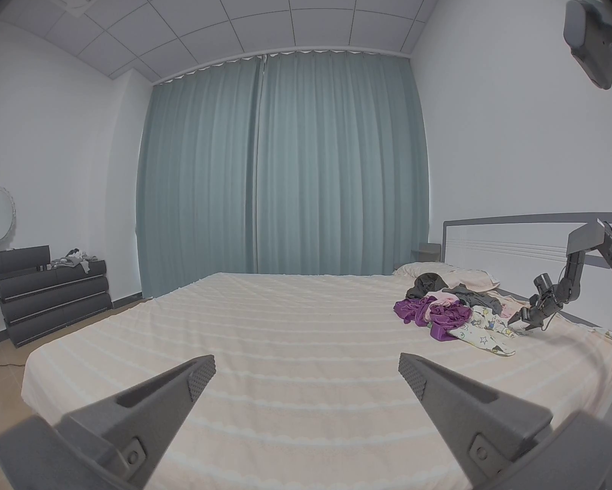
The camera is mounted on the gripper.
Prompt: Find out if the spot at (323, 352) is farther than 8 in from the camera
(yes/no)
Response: yes

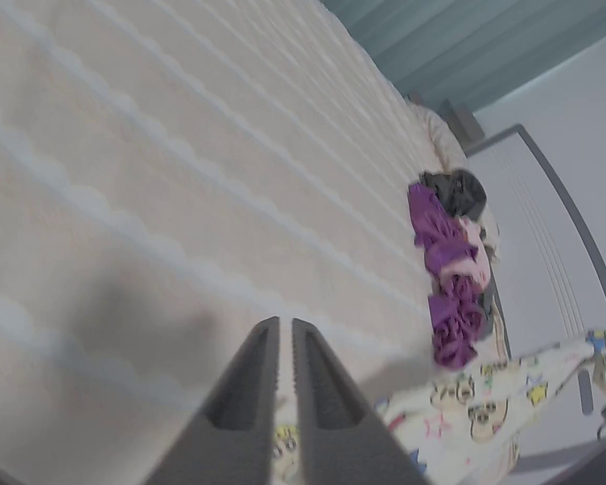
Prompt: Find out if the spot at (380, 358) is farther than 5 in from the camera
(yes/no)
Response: yes

